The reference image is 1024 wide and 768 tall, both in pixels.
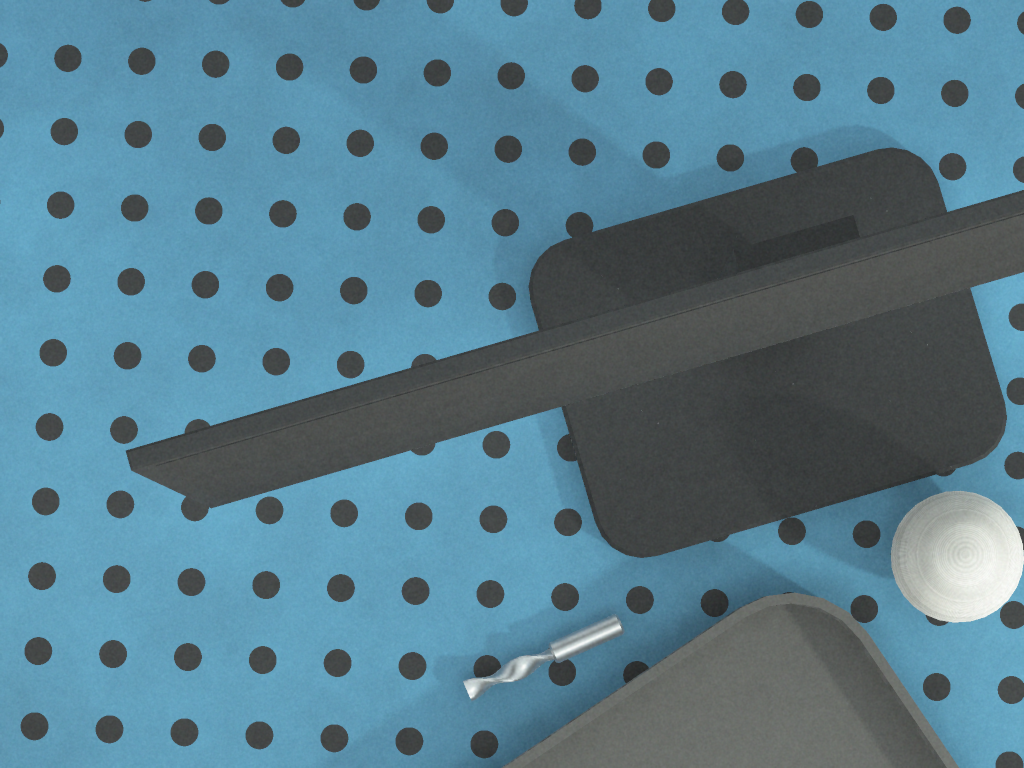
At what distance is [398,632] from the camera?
1.79 meters

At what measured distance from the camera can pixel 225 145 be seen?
1.81 metres

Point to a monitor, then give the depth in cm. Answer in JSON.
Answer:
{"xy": [715, 415], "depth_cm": 179.0}

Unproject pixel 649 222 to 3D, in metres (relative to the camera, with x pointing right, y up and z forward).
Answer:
(0.071, 0.083, 1.797)

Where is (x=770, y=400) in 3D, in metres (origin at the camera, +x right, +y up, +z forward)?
(0.133, -0.008, 1.790)

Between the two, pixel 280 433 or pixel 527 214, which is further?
pixel 527 214

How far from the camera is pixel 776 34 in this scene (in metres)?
1.81

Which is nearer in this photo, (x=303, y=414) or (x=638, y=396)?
(x=303, y=414)

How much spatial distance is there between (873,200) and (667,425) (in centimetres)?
15.8

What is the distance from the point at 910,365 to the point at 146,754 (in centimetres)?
44.1

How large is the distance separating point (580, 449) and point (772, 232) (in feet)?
0.49

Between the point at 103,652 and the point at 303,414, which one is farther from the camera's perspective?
the point at 103,652

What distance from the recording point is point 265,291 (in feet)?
5.92

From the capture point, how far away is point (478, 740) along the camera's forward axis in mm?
1787

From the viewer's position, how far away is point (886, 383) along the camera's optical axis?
179.1 centimetres

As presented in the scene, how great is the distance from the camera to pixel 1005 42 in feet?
5.95

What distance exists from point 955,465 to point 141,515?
0.42 meters

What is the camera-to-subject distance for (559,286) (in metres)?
1.79
